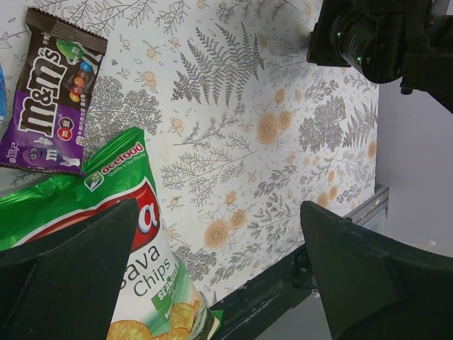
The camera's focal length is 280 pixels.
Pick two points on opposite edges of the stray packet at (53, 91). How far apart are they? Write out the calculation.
Actual size ≈ 12.8 cm
Opposite edges: (38, 170), (67, 23)
Size in pixels = √((67 − 38)² + (170 − 23)²) = 150 px
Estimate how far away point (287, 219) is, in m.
0.486
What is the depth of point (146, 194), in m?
0.247
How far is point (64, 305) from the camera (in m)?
0.081
